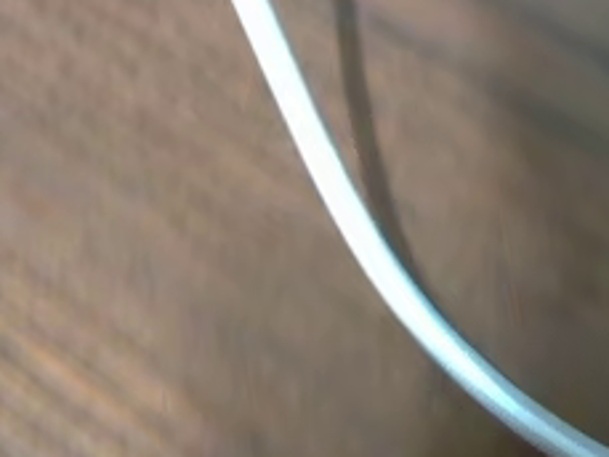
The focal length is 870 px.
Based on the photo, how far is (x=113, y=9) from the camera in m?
0.14

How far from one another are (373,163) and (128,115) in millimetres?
36

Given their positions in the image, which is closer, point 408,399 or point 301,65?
point 408,399

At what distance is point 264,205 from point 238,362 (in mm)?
22

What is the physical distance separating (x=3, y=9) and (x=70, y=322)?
0.05 meters

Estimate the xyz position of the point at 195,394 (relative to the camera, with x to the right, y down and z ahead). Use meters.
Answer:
(-0.013, 0.021, 0.115)

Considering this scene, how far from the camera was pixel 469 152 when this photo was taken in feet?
0.40

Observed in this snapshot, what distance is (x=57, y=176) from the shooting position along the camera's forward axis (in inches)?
5.15

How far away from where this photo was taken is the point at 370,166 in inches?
4.90

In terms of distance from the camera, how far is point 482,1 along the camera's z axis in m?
0.13

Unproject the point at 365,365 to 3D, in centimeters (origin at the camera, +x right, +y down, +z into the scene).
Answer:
(0.8, 1.8, 11.3)

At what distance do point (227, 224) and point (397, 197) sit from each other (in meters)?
0.02

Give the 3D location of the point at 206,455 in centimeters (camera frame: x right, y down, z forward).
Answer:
(-1.2, 2.9, 11.2)

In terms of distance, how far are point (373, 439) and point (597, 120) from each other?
0.06m

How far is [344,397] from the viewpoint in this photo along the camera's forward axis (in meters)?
0.11

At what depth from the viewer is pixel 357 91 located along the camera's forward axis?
0.13 meters

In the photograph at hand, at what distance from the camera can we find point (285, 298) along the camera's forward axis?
118 millimetres

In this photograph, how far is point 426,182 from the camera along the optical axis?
122 millimetres

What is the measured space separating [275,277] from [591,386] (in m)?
0.04
